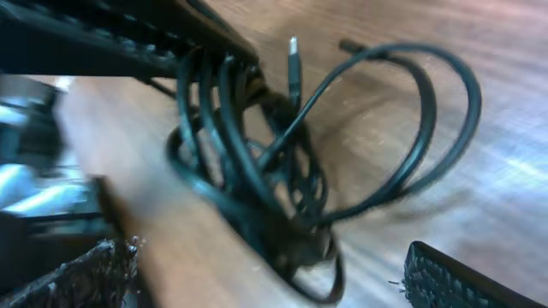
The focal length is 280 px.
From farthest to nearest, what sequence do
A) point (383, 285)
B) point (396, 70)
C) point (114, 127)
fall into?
point (114, 127) > point (396, 70) > point (383, 285)

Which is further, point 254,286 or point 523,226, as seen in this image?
point 254,286

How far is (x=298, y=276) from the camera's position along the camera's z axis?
0.20m

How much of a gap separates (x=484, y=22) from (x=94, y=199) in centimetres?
44.9

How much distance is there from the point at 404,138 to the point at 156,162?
0.954 ft

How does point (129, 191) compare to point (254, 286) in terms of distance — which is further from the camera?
point (129, 191)

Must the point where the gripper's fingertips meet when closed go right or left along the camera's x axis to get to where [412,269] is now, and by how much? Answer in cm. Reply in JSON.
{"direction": "right", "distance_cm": 4.7}

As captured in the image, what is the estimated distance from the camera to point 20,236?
0.26m

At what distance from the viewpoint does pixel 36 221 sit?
0.30m

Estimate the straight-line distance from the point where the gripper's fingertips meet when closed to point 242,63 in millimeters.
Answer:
71

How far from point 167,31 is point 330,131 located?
147 millimetres

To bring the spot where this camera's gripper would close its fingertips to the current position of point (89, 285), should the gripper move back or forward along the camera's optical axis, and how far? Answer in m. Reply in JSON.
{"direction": "back", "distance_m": 0.024}

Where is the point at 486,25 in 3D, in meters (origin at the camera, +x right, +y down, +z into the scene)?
(0.123, -0.073, 0.158)

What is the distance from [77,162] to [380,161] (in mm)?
574

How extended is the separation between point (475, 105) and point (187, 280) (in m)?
0.27

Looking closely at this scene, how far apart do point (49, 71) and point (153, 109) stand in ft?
1.07

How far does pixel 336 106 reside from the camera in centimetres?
20.8

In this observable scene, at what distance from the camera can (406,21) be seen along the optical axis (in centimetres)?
18.7

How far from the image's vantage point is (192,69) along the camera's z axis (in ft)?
0.32

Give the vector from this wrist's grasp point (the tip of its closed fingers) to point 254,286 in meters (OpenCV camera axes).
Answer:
(-0.013, 0.072, 0.126)

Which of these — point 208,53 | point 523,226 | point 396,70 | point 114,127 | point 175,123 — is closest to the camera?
point 208,53

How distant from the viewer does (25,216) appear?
0.930 feet

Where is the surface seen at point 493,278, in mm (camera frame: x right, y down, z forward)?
(109, 62, 135)

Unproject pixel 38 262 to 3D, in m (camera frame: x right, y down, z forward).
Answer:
(-0.231, 0.109, 0.273)

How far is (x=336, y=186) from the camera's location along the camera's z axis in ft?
0.64

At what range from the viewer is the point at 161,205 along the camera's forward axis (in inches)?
12.78

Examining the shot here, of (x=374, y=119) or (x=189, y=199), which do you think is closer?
(x=374, y=119)
